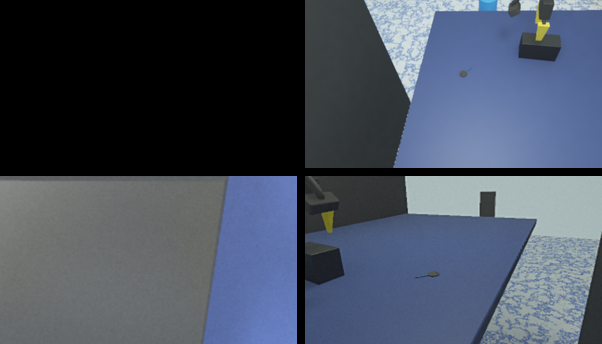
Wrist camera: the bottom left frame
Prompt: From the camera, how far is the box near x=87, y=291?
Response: approx. 11.0 cm

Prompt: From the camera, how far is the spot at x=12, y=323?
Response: approx. 11.4 cm

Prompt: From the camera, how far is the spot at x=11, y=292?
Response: approx. 10.9 cm

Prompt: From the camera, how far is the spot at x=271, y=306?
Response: approx. 19.9 cm

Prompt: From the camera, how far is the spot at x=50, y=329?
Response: approx. 11.5 cm

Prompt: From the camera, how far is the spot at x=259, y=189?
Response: approx. 17.2 cm

